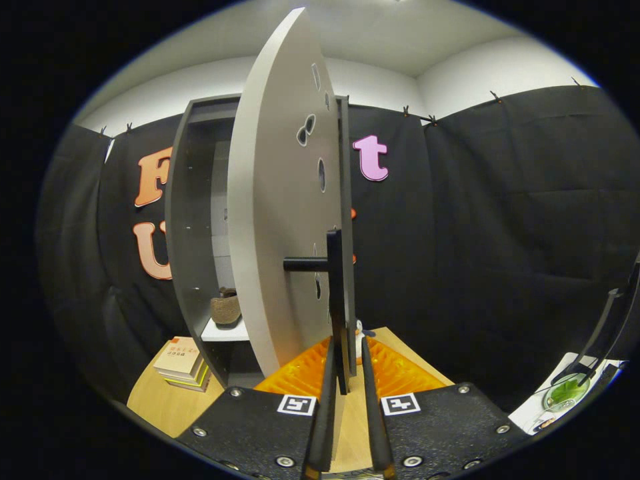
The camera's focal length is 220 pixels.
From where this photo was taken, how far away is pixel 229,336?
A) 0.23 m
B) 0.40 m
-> B)
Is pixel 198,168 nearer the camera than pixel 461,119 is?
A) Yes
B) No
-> A)
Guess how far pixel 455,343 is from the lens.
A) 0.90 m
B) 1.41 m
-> A)
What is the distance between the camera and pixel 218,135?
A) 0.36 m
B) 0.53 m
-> B)
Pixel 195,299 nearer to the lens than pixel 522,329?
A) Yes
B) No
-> A)
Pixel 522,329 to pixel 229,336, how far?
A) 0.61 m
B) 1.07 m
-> B)
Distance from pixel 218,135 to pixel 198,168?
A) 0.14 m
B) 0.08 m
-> A)
